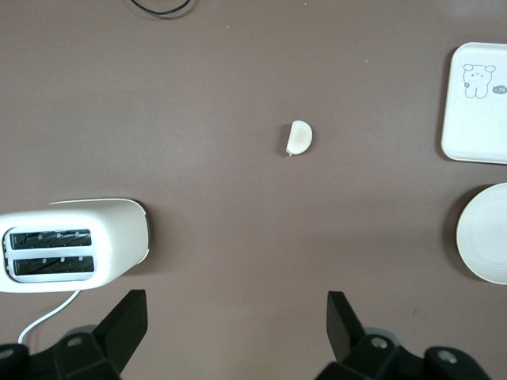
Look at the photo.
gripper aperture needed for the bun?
4.5 cm, roughly.
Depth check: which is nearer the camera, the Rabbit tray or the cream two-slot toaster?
Closer: the cream two-slot toaster
